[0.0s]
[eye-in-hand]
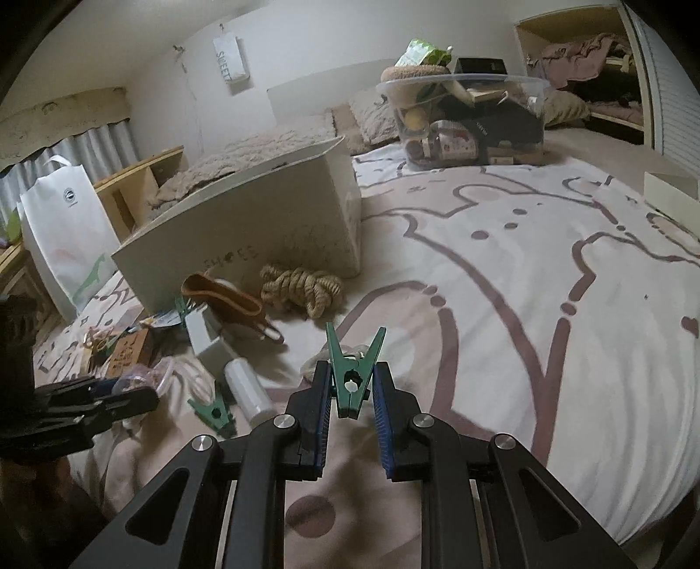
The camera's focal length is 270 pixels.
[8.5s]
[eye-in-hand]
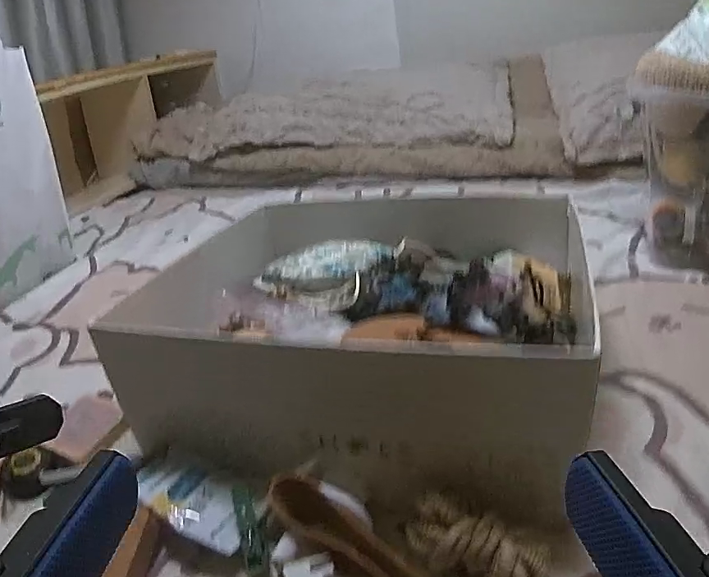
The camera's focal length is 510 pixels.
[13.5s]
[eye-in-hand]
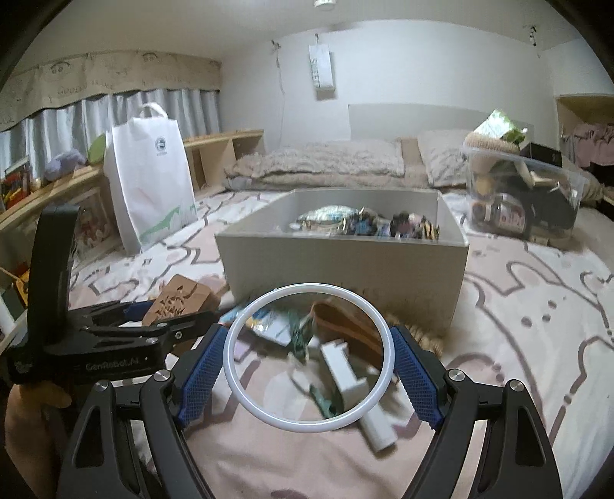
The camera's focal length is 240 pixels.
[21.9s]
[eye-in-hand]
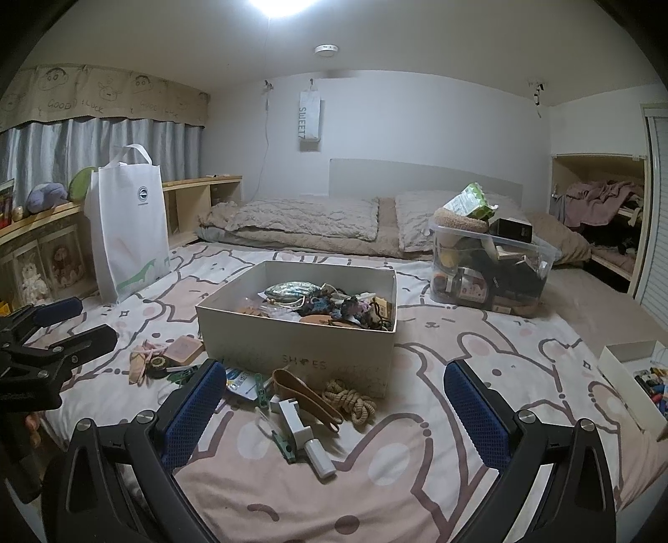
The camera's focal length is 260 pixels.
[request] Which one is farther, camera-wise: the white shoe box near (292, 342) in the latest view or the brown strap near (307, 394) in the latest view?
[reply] white shoe box
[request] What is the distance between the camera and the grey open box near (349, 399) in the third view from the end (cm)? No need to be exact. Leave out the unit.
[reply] 25
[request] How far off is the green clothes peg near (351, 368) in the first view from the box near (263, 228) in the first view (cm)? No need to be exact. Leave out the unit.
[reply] 16
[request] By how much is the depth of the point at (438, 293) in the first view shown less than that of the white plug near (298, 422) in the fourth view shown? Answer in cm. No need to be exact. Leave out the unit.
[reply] 6
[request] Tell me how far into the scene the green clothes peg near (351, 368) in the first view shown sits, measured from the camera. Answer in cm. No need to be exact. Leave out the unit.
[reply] 12
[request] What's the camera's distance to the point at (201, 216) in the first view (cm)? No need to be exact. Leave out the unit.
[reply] 22
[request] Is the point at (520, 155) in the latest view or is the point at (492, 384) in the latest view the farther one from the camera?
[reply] point at (520, 155) in the latest view
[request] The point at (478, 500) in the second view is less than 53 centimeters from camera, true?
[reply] yep
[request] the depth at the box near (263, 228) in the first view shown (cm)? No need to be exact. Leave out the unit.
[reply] 23
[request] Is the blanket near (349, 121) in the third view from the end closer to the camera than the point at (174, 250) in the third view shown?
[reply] nope
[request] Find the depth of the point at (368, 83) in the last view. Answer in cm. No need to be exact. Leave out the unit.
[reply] 110
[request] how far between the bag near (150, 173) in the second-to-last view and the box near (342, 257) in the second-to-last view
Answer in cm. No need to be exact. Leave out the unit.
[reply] 60
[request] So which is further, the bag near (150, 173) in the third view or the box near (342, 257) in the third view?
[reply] bag
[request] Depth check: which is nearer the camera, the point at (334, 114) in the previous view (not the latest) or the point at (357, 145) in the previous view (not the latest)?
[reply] point at (357, 145) in the previous view (not the latest)
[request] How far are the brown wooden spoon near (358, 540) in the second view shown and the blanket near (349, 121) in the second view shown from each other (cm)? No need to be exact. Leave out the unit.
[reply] 90
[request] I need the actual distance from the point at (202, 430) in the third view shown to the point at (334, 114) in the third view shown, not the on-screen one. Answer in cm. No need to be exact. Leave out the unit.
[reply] 146
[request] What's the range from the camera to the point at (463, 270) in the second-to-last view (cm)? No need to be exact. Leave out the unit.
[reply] 20
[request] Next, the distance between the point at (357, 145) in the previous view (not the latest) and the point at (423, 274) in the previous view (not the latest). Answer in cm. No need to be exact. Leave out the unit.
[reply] 99
